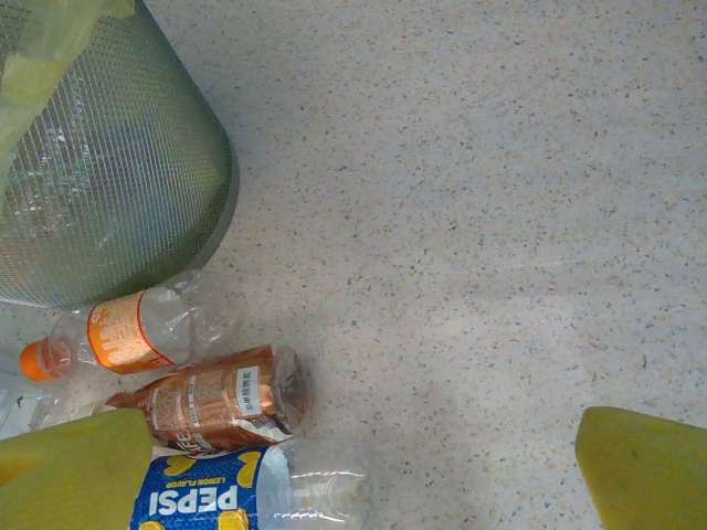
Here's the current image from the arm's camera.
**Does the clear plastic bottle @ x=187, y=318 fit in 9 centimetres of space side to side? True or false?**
True

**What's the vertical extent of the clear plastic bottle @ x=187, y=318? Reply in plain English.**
It stands 6.0 centimetres high.

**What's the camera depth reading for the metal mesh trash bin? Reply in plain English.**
Depth: 23.7 centimetres.

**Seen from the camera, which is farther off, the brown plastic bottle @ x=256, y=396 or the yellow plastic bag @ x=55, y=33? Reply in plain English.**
That's the brown plastic bottle.

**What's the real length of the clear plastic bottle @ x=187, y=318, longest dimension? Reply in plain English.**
It measures roughly 15.2 centimetres.

